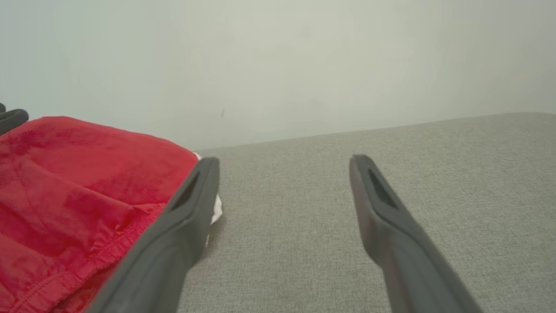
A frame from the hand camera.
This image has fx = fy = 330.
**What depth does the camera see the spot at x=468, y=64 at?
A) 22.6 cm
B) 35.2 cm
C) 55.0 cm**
C

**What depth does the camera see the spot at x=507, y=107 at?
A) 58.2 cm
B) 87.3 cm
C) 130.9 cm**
A

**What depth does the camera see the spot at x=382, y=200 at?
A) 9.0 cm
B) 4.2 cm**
A

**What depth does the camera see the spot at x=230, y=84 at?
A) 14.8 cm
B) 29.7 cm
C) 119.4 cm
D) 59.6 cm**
D

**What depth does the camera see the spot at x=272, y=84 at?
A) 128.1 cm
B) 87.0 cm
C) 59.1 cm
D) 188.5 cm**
C

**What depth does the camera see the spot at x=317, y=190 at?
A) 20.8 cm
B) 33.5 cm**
B

